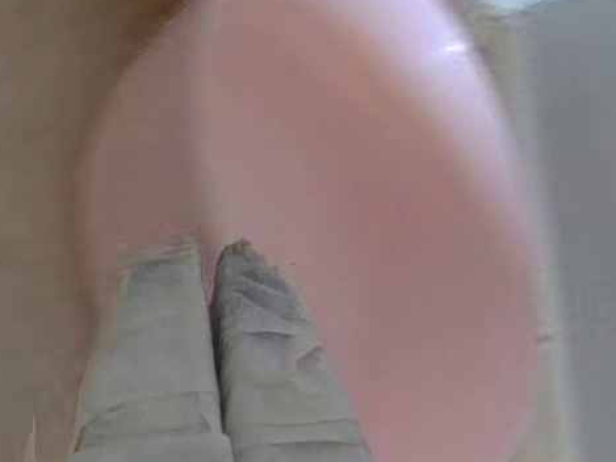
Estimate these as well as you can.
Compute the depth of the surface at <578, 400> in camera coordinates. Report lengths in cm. 25.6 centimetres
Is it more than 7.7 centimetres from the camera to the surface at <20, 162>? Yes
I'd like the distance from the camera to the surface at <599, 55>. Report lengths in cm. 26.9 centimetres
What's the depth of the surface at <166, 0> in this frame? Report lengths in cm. 21.7 centimetres
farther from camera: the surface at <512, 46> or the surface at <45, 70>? The surface at <512, 46>
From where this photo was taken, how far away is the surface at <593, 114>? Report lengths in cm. 26.8 centimetres
